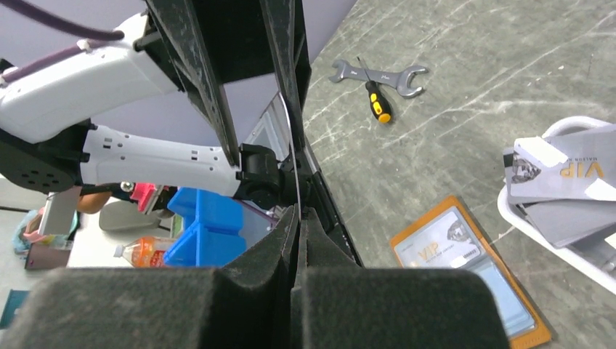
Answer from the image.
How far apart are the surface at x=434, y=265 and the surface at x=96, y=246 in real space, point to point? Use mm.
Answer: distance from the surface at x=434, y=265 to the surface at x=96, y=246 is roughly 2910 millimeters
Let me know the depth of the surface at x=489, y=40. Use mm.
Answer: The camera is separated from the surface at x=489, y=40 by 384 millimeters.
How far are the surface at x=521, y=36 and the surface at x=489, y=40 from each other? Use mm.
Answer: In the real scene, the surface at x=521, y=36 and the surface at x=489, y=40 are separated by 37 millimeters, point to point.
